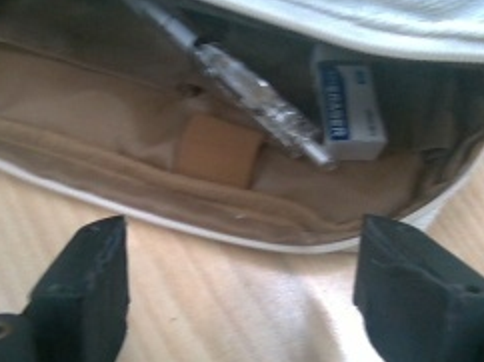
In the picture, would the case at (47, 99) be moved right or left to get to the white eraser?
right
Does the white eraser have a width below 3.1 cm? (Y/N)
Y
